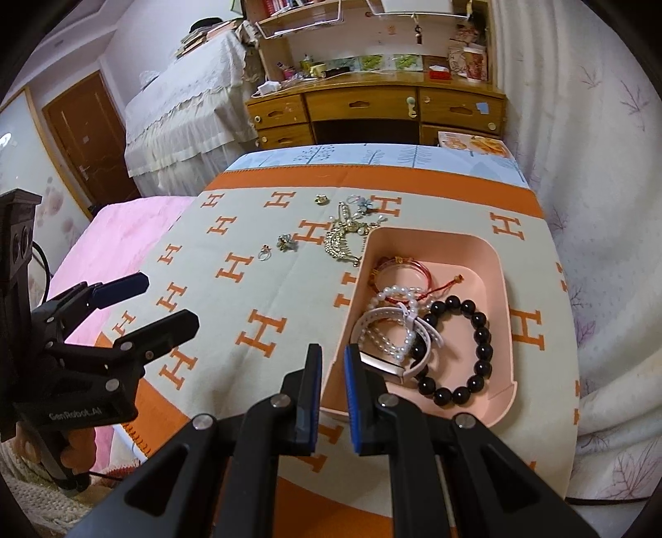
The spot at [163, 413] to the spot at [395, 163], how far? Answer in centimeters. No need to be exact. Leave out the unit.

51

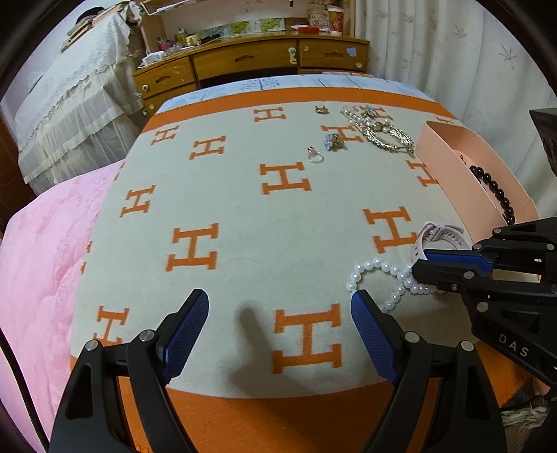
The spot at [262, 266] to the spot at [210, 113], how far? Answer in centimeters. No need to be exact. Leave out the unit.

30

